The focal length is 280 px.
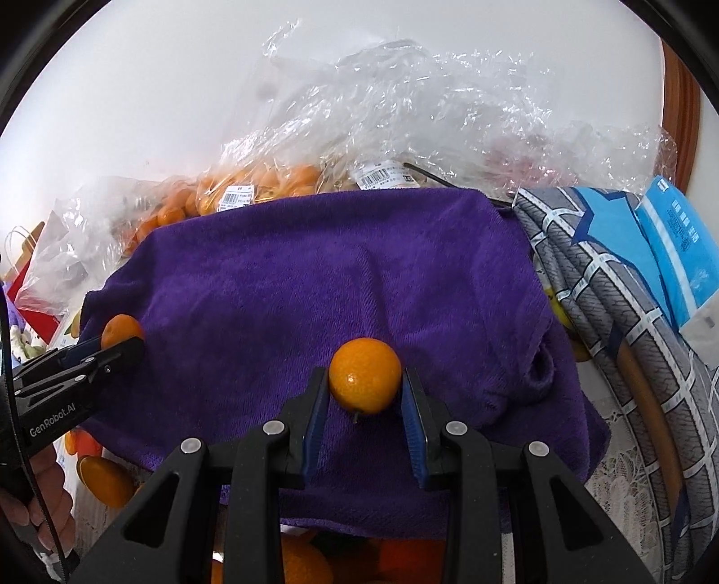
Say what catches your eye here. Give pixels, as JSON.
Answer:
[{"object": "clear plastic bags", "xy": [427, 103]}]

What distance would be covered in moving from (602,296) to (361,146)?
0.817ft

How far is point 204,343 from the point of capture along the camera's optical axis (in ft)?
0.535

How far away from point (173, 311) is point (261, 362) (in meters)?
0.107

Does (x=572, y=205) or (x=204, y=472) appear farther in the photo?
(x=572, y=205)

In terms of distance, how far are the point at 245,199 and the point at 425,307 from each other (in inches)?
8.50

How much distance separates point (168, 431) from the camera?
121 millimetres

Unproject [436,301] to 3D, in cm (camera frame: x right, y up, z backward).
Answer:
(4.3, 0.2, -16.2)

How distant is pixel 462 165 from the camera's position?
0.725 feet

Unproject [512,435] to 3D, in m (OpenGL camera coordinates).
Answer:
(0.065, -0.057, -0.100)

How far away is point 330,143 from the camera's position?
0.264m

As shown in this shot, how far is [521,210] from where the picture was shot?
163mm

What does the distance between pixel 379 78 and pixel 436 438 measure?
0.329m

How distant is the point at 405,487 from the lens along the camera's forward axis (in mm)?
99

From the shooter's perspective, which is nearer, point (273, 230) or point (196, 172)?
point (273, 230)

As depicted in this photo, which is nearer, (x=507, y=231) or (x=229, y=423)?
(x=229, y=423)

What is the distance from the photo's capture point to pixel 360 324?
16.1 centimetres

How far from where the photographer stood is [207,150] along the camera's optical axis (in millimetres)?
310
